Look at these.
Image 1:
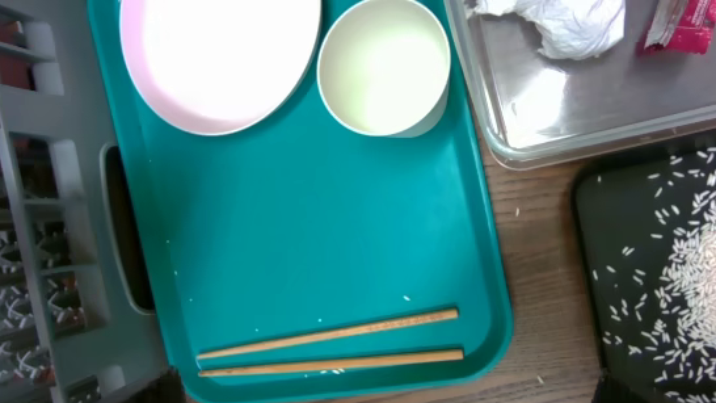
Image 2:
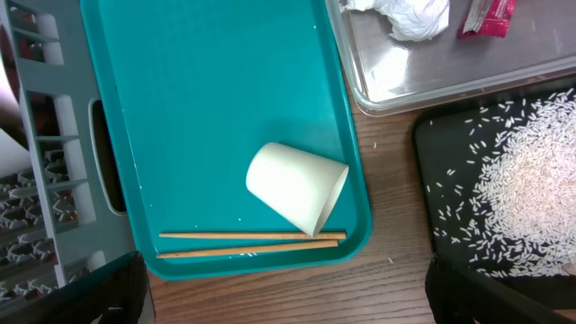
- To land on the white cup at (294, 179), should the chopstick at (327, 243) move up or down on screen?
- up
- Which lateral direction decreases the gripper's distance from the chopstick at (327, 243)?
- right
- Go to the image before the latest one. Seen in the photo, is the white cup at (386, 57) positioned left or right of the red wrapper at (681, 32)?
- left
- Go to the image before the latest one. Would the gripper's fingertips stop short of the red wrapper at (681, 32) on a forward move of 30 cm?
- no
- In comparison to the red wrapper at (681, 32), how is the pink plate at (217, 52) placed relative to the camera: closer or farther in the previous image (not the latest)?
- farther
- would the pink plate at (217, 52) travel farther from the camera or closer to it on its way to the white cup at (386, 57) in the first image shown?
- closer
